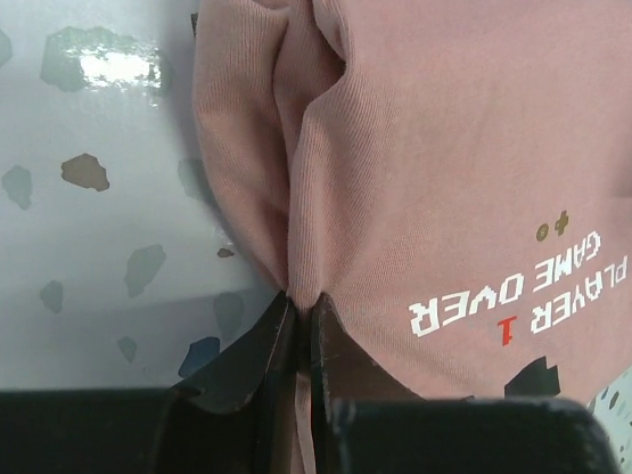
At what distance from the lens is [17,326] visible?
11.1 cm

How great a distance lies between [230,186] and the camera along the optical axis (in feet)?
0.407

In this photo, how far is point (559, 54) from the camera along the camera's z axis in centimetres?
14.4

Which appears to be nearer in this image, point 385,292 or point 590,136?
point 385,292

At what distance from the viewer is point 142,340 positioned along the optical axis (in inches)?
5.10

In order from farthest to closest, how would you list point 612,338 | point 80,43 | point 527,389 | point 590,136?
1. point 612,338
2. point 527,389
3. point 590,136
4. point 80,43

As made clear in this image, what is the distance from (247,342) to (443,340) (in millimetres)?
93

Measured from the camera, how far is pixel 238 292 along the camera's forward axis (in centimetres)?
14.2

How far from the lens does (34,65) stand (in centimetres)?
10.0

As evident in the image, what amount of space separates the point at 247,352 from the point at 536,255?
5.40 inches

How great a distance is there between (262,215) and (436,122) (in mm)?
56

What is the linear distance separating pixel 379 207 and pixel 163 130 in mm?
63

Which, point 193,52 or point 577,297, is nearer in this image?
point 193,52

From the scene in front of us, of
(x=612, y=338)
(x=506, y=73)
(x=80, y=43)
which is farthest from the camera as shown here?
(x=612, y=338)

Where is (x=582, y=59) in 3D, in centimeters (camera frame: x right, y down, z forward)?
(9.5, -6.3, 15.2)

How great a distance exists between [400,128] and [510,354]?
0.402 ft

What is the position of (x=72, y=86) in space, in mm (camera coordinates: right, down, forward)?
(-58, -36, 105)

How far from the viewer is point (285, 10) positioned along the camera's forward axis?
11.0 cm

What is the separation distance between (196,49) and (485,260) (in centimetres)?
12.1

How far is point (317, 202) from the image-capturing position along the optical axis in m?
0.120

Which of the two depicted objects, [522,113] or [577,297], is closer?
[522,113]

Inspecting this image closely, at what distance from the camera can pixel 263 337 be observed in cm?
10.3

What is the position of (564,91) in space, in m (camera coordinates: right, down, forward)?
(0.088, -0.052, 0.153)
